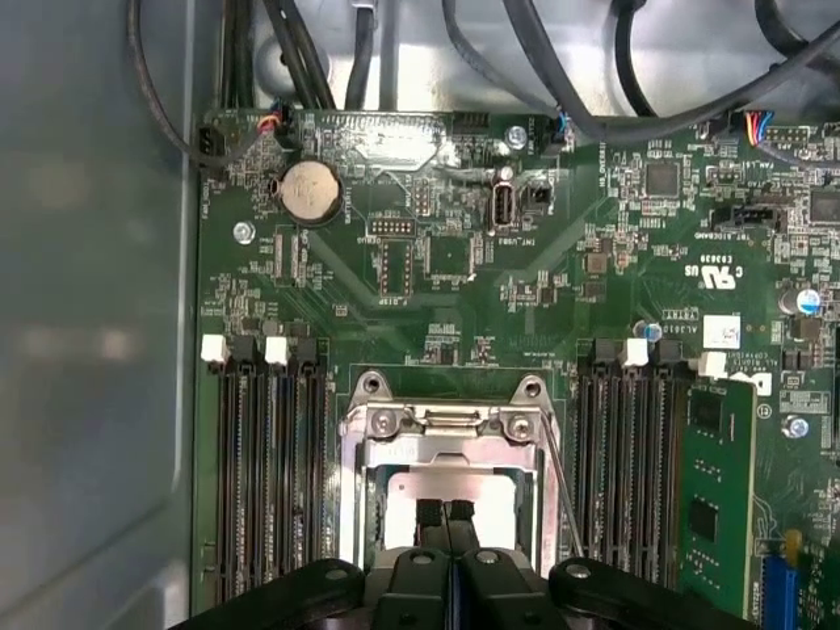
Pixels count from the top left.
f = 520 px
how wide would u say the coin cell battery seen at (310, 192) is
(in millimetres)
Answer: 20
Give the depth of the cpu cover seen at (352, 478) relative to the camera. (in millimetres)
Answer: 180
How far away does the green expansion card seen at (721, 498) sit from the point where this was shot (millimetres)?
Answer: 156
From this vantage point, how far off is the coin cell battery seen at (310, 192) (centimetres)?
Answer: 17.6
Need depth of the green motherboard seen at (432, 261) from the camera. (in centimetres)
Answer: 18.2
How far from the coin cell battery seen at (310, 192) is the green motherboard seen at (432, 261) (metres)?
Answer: 0.048
